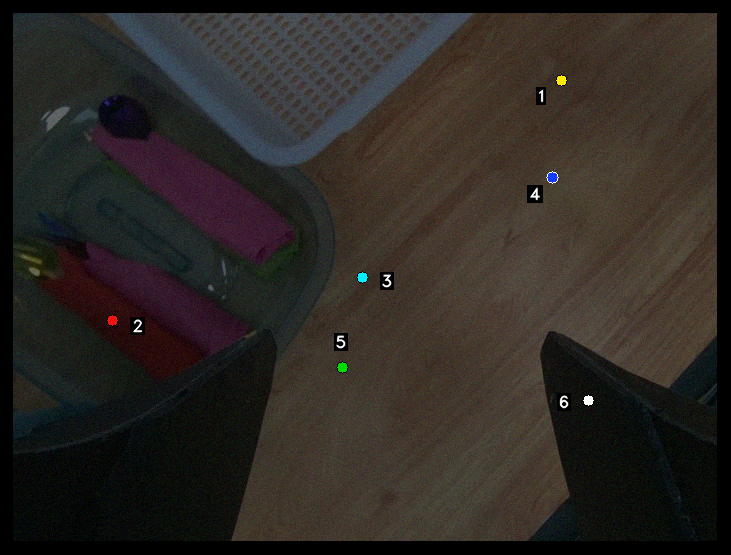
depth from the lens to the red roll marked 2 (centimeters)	43.0
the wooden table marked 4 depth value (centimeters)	44.4
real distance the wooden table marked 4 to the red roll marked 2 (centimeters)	42.0
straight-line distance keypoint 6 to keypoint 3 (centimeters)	35.2
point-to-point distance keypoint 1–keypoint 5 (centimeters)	35.1
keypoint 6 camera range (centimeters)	10.4
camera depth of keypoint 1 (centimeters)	45.4
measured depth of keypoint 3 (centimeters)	45.1
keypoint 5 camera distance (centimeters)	44.4
